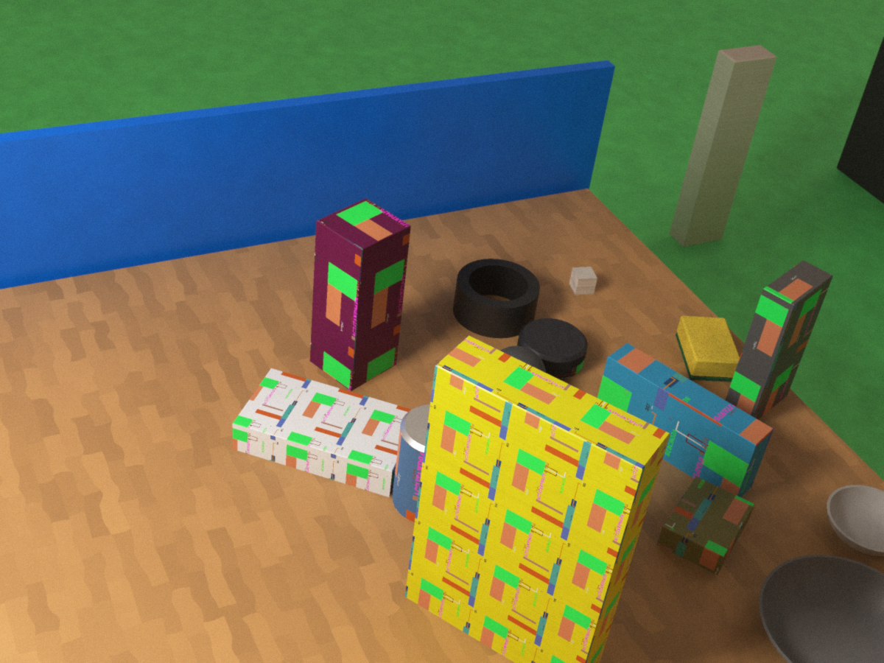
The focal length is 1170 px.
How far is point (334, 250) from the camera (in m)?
1.275
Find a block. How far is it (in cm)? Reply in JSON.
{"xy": [583, 281], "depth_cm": 155.2}
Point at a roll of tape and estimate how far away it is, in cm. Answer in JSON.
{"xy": [497, 284], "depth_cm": 153.3}
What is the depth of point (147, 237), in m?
1.508
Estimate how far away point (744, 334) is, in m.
2.624
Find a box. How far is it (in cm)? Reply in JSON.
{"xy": [706, 524], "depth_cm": 121.6}
